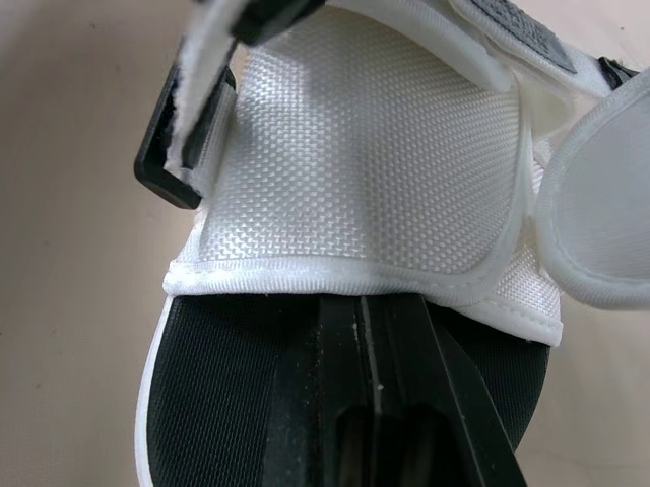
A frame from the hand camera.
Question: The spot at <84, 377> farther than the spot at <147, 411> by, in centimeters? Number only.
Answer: 3.8

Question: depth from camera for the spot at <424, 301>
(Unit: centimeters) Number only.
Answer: 7.1

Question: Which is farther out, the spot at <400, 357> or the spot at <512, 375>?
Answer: spot at <512, 375>

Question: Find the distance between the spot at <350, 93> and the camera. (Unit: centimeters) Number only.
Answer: 8.2

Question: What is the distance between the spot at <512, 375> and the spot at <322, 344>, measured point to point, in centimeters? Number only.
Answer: 5.7

